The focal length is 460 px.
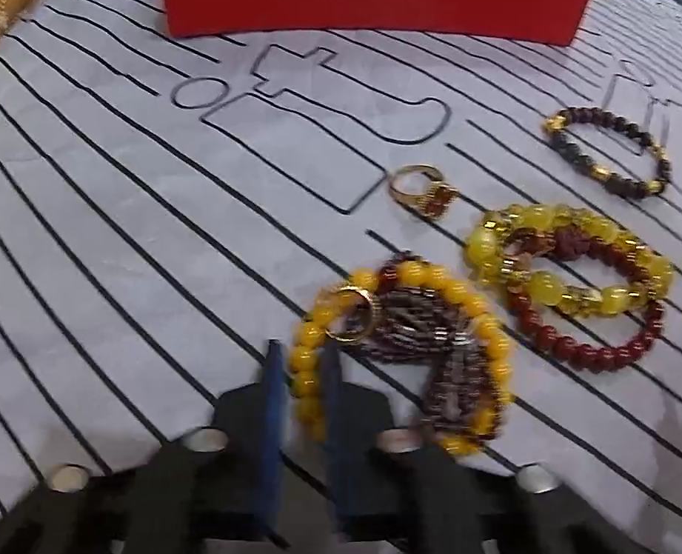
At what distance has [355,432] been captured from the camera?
0.286 feet

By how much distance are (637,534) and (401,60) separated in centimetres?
22.2

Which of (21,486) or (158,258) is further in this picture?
(158,258)

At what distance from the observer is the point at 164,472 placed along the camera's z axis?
6.8cm

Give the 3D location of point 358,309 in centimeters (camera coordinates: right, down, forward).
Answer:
(0.5, 1.0, 13.5)

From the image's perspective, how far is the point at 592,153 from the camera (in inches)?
7.23

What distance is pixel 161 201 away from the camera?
15.3cm

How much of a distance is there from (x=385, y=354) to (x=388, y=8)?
177 mm

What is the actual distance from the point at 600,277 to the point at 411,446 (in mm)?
116

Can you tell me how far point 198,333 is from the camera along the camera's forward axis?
0.13m

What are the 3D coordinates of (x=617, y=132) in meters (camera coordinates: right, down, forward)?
(0.144, -0.069, 0.195)

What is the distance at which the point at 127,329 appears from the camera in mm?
129

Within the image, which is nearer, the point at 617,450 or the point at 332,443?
the point at 332,443

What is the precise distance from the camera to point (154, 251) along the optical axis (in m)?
0.14

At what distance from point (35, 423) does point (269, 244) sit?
0.10m

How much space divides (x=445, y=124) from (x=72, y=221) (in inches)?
6.08

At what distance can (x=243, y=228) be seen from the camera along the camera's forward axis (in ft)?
0.49

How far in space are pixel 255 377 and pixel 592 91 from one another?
22.3 cm

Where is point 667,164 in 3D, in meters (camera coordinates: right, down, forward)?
(0.169, -0.052, 0.184)

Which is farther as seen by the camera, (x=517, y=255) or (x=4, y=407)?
(x=517, y=255)

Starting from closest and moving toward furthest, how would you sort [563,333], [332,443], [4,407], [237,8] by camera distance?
[332,443]
[4,407]
[563,333]
[237,8]

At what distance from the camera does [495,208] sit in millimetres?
163

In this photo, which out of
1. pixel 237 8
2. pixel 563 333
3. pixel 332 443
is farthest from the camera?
pixel 237 8
